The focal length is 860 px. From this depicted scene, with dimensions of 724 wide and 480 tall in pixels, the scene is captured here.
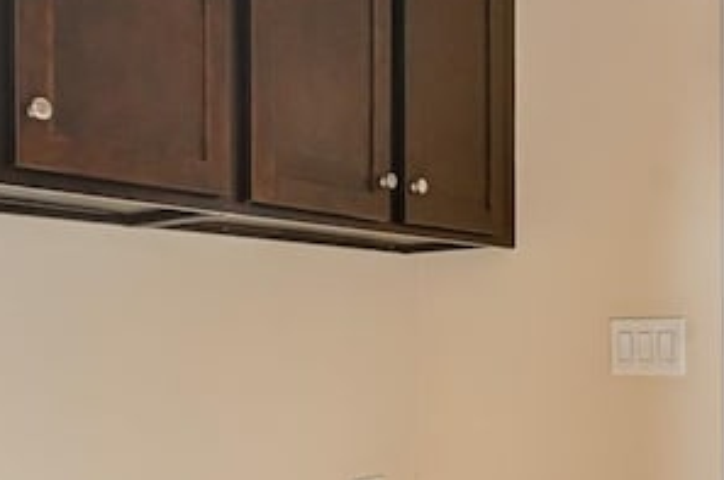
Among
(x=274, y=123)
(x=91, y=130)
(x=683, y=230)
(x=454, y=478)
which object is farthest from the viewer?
(x=454, y=478)

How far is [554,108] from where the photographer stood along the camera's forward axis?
6.60 feet

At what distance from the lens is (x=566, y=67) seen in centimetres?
200

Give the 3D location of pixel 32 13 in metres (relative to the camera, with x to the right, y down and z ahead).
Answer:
(-0.43, -0.29, 1.17)

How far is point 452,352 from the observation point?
7.04 ft

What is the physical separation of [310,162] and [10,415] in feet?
2.16

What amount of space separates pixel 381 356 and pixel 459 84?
0.67m

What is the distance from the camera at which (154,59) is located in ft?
4.32

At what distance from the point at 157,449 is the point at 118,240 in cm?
40

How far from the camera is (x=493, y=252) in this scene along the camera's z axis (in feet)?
6.83

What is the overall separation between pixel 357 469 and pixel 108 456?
0.68 meters

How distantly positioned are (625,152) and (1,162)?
1280 mm

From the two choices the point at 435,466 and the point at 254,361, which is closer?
the point at 254,361

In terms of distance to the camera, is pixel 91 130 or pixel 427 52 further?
pixel 427 52

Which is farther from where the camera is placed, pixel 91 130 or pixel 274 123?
pixel 274 123

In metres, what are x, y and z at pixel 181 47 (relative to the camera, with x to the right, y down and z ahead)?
(-0.28, -0.29, 1.36)

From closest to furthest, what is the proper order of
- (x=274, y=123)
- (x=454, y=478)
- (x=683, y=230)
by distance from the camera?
(x=274, y=123) → (x=683, y=230) → (x=454, y=478)

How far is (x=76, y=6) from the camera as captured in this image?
1.23 m

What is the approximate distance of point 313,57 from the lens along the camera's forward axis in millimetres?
1567

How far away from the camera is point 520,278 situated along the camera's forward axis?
6.66 feet

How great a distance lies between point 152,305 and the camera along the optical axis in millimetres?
1600

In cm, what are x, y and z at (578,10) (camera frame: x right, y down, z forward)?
(49, -51, 199)

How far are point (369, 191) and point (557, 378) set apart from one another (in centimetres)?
67
